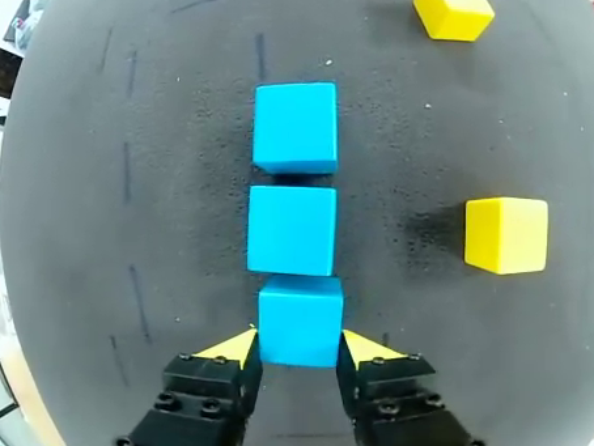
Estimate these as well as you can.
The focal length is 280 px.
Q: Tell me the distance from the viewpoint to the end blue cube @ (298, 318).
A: ~3.7 inches
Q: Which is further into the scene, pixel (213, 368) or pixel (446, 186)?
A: pixel (446, 186)
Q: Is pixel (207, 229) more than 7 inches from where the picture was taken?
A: no
